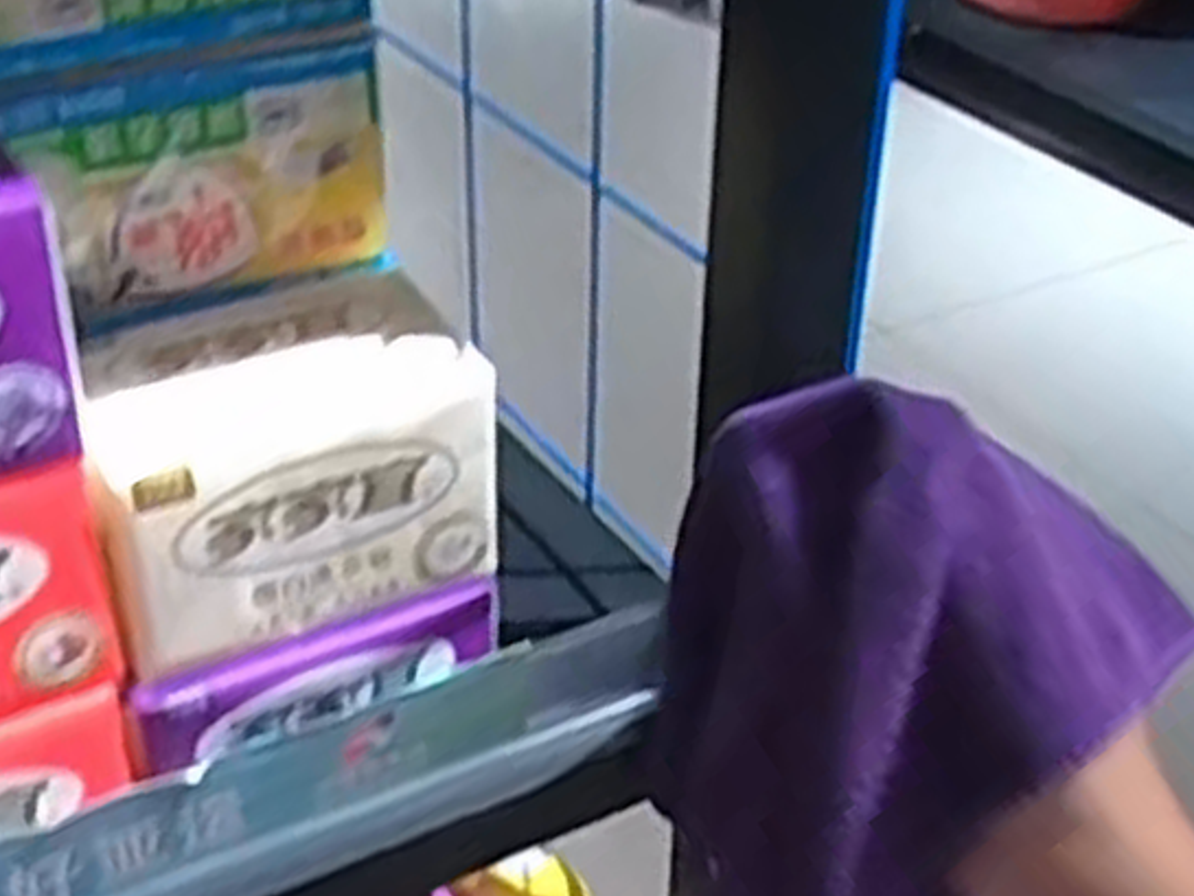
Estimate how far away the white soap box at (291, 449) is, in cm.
43.9
